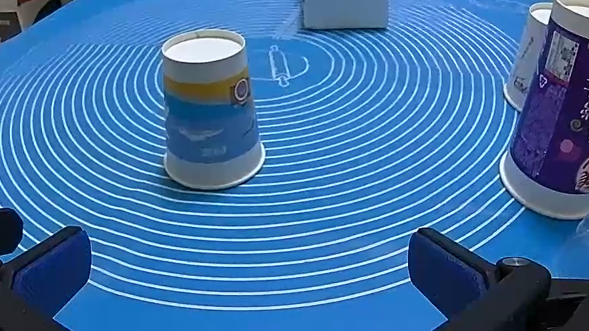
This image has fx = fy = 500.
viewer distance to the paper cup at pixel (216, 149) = 294 millimeters
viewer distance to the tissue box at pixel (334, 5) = 489 millimeters
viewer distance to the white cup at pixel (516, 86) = 355 millimeters
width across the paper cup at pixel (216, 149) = 54 millimeters
